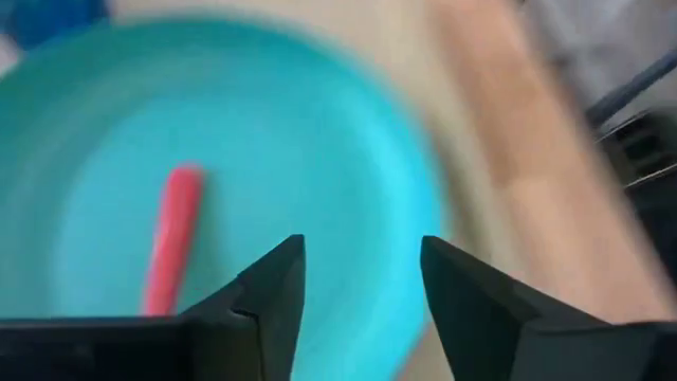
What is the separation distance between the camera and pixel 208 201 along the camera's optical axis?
0.680ft

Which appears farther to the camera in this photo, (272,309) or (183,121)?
(183,121)

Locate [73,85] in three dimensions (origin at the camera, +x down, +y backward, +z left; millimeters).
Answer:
(-65, -202, 160)

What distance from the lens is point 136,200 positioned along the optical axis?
20.1 centimetres

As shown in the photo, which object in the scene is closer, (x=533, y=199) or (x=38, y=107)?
(x=38, y=107)

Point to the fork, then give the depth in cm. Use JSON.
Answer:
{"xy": [168, 254], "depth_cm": 18.7}

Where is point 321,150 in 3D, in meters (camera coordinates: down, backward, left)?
(-0.028, -0.228, 0.013)

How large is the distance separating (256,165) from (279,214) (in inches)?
1.44

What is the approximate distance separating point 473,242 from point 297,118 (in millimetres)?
146

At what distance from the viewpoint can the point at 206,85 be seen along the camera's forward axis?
0.229 meters

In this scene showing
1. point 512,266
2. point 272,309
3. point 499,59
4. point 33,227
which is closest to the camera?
point 272,309

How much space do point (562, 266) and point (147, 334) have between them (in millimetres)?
267

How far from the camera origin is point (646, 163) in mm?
250

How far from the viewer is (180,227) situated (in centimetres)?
19.4

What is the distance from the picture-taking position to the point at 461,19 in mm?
326

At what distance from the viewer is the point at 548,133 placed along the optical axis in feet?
0.928

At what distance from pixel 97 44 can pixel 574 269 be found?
0.348 m

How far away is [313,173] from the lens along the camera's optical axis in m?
0.222
